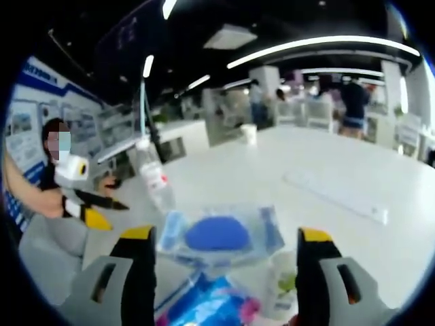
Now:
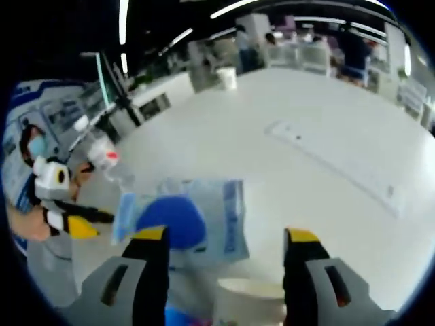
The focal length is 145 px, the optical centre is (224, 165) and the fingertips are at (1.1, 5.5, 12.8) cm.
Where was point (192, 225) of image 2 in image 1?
[238, 235]
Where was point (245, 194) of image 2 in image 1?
[277, 215]
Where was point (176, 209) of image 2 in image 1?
[224, 224]
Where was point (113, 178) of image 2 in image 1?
[158, 198]
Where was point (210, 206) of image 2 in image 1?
[252, 222]
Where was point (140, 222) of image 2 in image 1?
[188, 233]
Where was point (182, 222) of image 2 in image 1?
[229, 233]
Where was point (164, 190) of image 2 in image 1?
[211, 211]
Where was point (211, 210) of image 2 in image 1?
[252, 225]
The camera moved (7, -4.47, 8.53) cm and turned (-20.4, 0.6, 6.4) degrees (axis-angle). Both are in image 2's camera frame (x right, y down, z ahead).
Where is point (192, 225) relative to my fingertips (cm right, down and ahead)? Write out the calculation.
Match in image 1: (238, 235)
Lens distortion: small
With the camera's turn undone = (238, 235) rotated by (20.4, -0.6, -6.4) degrees = (239, 177)
Shift in y = 177 - 225 = -48 px
Pixels from centre = 177 - 165 = 12 px
Depth = (focal length * move down - pixels from centre * move ahead) / shift = (145 * (-4.47) - 12 * 8.53) / (-48) = (-648.15 - 102.36) / (-48) = -750.51 / (-48) = 15.6 cm
Right of the camera ≈ -3.8 cm
Down from the camera ≈ 7.0 cm
From the fingertips = (right, down, depth) - fingertips = (-3.8, 7.0, 15.6) - (1.1, 5.5, 12.8) = (-4.9, 1.5, 2.8) cm
Would closing now pinch that exact spot? no
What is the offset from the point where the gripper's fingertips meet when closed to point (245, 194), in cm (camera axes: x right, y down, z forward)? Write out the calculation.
Match in image 1: (277, 215)
Lens distortion: too large to triangulate
Estimated depth ≈ 18.7 cm
Right of the camera = (x - centre x) * depth / focal length = (245 - 224) * 18.7 / 145 = 2.7 cm
Down from the camera = (y - centre y) * depth / focal length = (194 - 165) * 18.7 / 145 = 3.7 cm
From the fingertips = (right, down, depth) - fingertips = (2.7, 3.7, 18.7) - (1.1, 5.5, 12.8) = (1.6, -1.8, 5.9) cm
Would closing now pinch that exact spot? no
